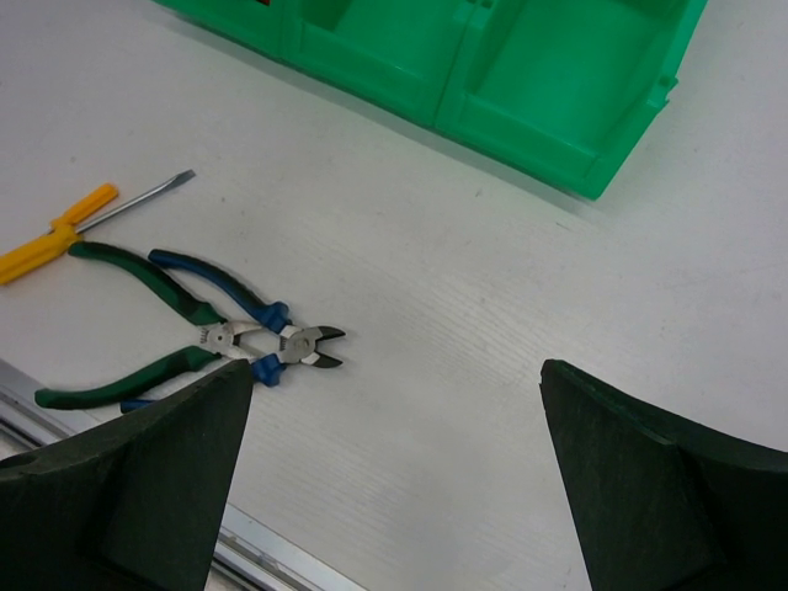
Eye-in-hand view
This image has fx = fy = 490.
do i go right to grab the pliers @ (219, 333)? No
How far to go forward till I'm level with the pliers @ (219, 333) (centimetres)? 11.4 cm
